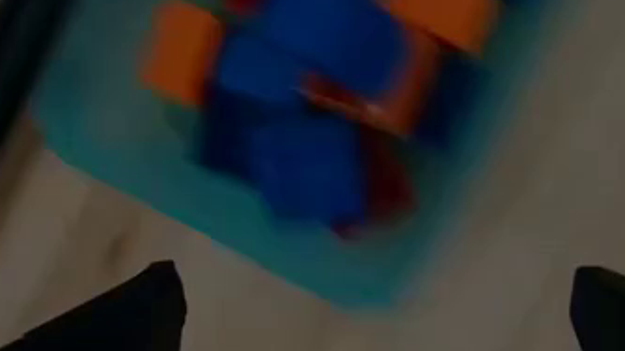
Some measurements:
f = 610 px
To push the small orange block located at (x=187, y=30) off the nearer of the photo's left and right edges, which side of it do I poke, left or right?
1: left
2: right
2: right
Should a person facing the camera turn left to look at the small orange block located at (x=187, y=30)?
1: yes
2: no
2: no
